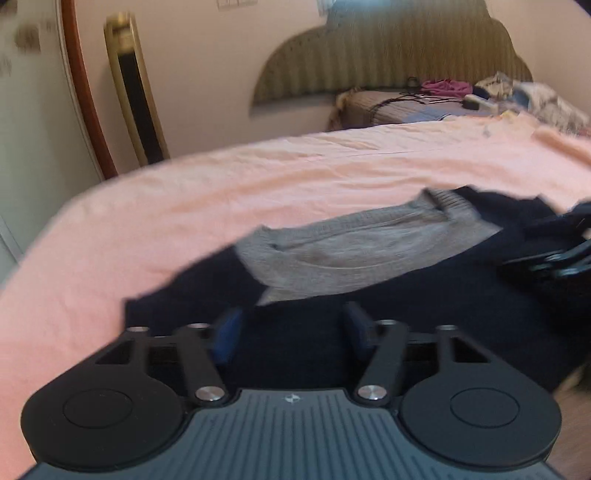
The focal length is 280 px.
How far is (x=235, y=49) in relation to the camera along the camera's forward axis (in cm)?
95.0

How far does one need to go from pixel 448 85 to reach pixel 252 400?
1.526m

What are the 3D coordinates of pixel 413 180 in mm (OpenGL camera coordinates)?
(137, 75, -284)

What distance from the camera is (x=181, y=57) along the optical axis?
909mm

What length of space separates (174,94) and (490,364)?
1298mm

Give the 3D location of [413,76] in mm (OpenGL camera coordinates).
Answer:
(633, 878, -1124)

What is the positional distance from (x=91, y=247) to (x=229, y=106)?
103.8cm

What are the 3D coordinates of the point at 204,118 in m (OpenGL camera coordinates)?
(-0.389, 0.572, -1.098)

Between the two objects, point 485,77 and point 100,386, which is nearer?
point 100,386

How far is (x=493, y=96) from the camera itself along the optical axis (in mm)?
987

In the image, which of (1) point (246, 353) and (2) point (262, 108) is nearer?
(1) point (246, 353)

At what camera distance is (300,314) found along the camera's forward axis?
158mm

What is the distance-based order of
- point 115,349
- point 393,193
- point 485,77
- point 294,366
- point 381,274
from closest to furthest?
1. point 115,349
2. point 294,366
3. point 381,274
4. point 393,193
5. point 485,77

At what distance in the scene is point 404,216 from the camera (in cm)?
23.1

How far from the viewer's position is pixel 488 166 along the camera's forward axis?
293 millimetres

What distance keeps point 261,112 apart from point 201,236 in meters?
1.079

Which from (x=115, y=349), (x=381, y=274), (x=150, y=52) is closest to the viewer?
(x=115, y=349)

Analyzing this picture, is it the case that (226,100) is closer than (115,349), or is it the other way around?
(115,349)

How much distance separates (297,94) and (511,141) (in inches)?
37.64

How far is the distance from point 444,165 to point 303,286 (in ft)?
0.859

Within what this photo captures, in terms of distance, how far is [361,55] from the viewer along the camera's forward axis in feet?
3.390

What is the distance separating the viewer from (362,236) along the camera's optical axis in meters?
0.216

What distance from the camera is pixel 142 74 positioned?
77.1 cm
